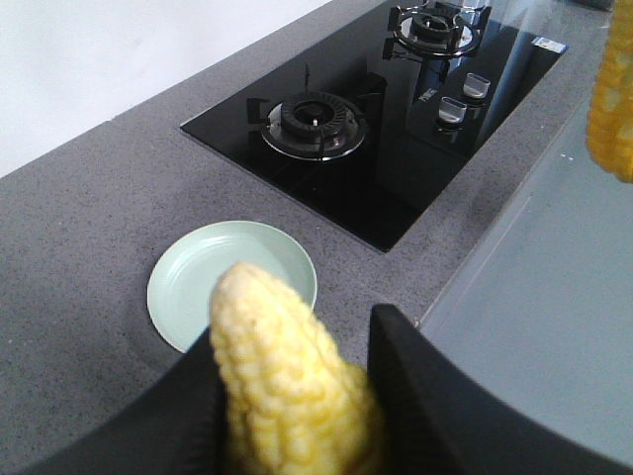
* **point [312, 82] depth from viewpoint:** 36 inches
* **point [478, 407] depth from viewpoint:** 3 inches
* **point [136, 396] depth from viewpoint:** 20 inches
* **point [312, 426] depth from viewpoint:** 3 inches
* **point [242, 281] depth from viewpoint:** 4 inches
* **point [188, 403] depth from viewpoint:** 3 inches
